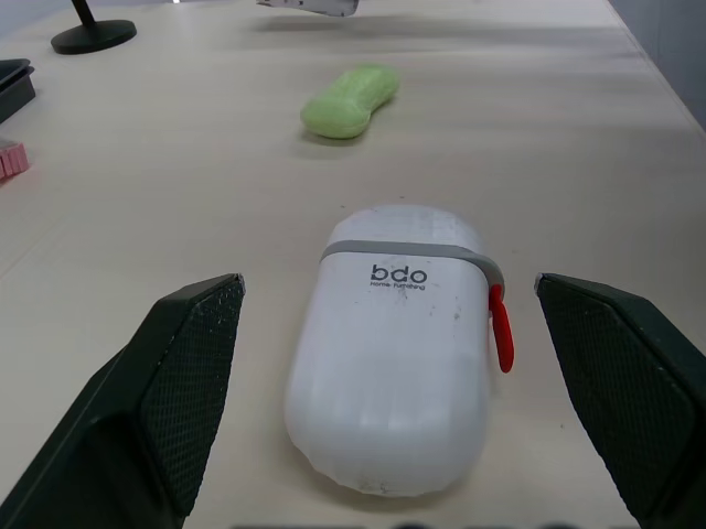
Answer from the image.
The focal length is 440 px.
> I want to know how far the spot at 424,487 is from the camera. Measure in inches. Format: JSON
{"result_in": 4.7}
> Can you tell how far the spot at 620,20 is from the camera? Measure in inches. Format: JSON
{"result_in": 16.2}
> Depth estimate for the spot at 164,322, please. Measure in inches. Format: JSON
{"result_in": 2.8}
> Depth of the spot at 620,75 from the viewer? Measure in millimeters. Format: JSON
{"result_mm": 326}
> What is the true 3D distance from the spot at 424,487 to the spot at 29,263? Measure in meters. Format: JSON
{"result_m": 0.226}
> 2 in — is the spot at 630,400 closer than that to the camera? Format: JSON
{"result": false}
